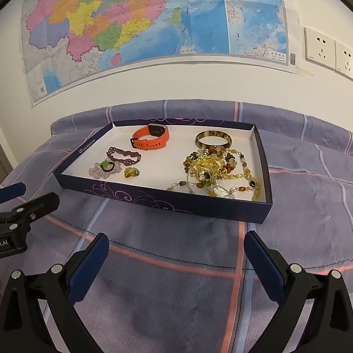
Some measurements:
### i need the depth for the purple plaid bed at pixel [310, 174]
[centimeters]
I'd estimate 19.1 cm.

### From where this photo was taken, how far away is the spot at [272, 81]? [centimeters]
Roughly 27.9 cm from the viewpoint.

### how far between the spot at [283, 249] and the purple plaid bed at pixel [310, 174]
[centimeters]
Roughly 14.1 cm in a straight line.

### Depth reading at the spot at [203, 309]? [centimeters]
About 9.6 cm from the camera.

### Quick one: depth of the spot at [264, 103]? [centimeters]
I'd say 31.6 cm.

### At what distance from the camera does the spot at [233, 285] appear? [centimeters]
I'd estimate 10.8 cm.

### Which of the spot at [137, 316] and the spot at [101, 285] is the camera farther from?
It's the spot at [101, 285].

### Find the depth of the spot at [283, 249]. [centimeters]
Approximately 12.3 cm.

